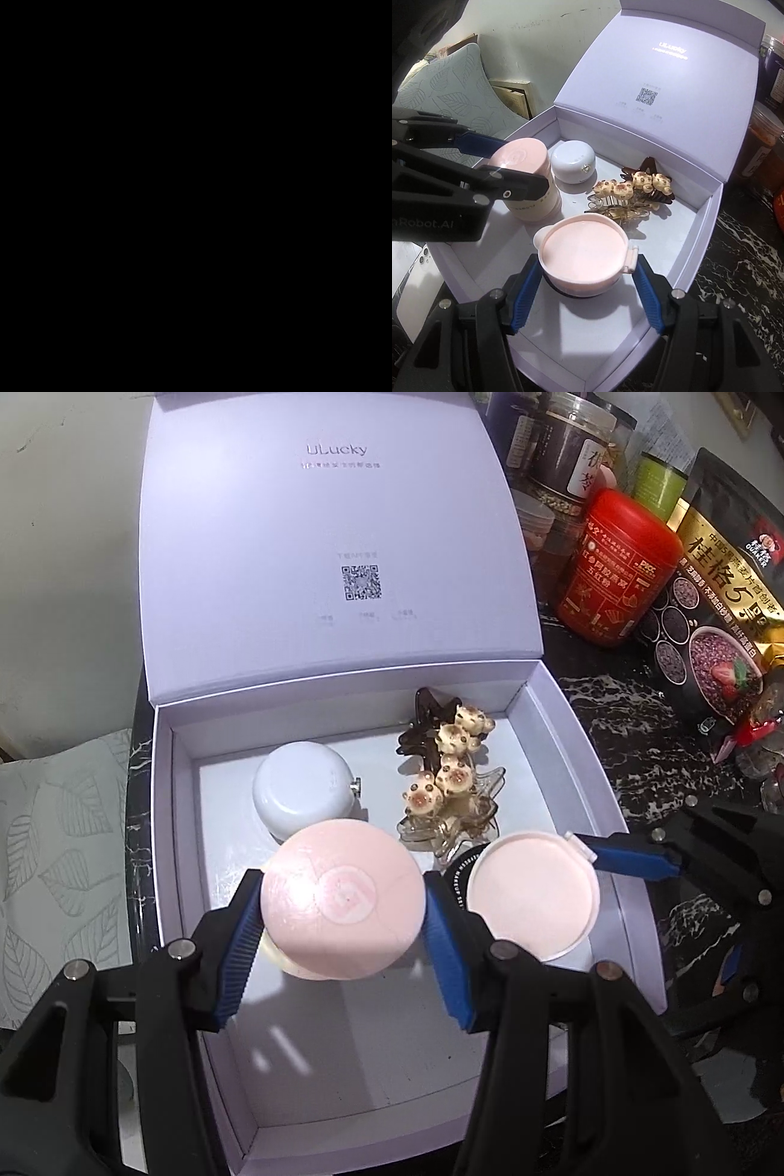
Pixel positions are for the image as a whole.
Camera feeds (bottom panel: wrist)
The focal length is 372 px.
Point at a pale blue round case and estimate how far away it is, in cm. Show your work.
Pixel: (303, 791)
Edge pixels: (253, 803), (352, 773)
Apparent span = sqrt((352 - 253)^2 + (803 - 773)^2) = 103 px
Real span: about 4.9 cm
Depth = focal length * real span / apparent span = 372 * 4.9 / 103 = 17.7 cm
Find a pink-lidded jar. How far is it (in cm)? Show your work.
Pixel: (343, 904)
Edge pixels: (261, 900), (425, 900)
Apparent span = 425 - 261 = 164 px
Real span: about 4.9 cm
Depth = focal length * real span / apparent span = 372 * 4.9 / 164 = 11.1 cm
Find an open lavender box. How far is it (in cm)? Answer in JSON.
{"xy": [163, 815], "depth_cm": 15.2}
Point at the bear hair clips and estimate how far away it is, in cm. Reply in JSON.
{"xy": [450, 772], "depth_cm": 17.2}
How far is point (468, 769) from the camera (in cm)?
17.1
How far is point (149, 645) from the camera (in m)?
0.156
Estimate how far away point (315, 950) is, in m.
0.099
